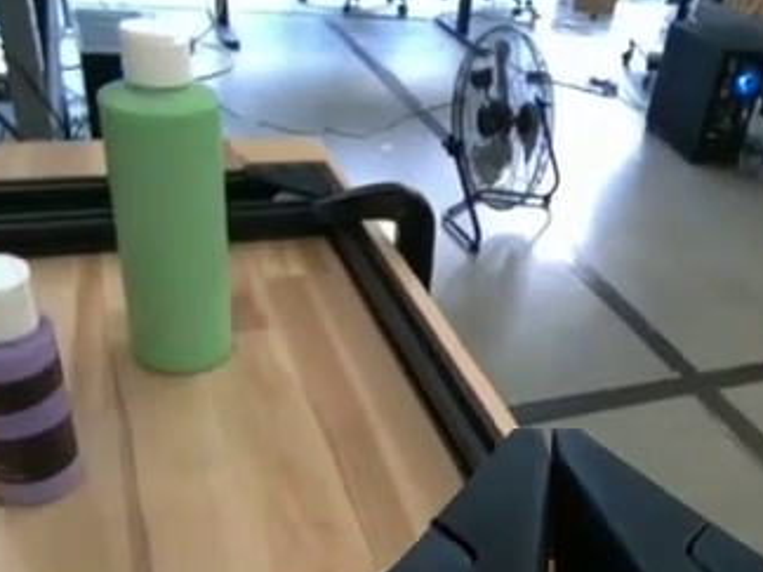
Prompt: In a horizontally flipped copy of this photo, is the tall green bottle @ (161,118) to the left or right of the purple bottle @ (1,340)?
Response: left

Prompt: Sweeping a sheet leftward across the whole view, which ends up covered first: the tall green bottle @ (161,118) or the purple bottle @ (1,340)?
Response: the tall green bottle

